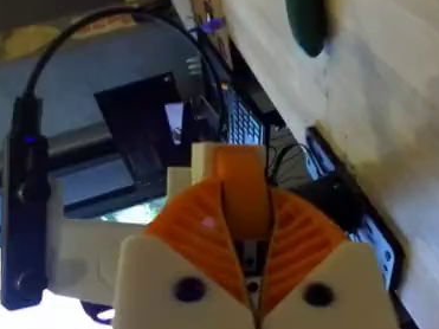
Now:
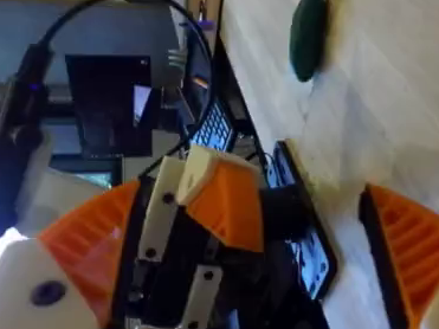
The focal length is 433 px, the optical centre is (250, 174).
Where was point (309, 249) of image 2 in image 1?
[369, 238]
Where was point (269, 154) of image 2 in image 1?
[302, 144]
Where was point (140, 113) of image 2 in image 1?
[179, 129]
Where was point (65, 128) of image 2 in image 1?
[112, 164]
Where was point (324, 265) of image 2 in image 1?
[389, 253]
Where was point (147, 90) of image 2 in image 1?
[179, 105]
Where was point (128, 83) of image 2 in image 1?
[159, 104]
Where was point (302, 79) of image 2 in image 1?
[312, 55]
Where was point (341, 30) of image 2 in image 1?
out of view
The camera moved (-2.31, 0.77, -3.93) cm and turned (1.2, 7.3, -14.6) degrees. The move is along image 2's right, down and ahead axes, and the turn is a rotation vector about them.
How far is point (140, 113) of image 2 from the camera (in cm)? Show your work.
Match in image 1: (179, 129)
Lens distortion: small
Corrected for the turn = (179, 129) rotated by (-1.2, -7.3, 14.6) degrees = (135, 113)
Parallax in x = 135 - 140 = -5 px, too small to triangulate
Estimated depth: about 214.8 cm
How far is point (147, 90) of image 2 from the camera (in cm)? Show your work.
Match in image 1: (179, 105)
Lens distortion: small
Corrected for the turn = (179, 105) rotated by (-1.2, -7.3, 14.6) degrees = (141, 89)
Parallax in x = 141 - 147 = -6 px, too small to triangulate
Estimated depth: about 208.4 cm
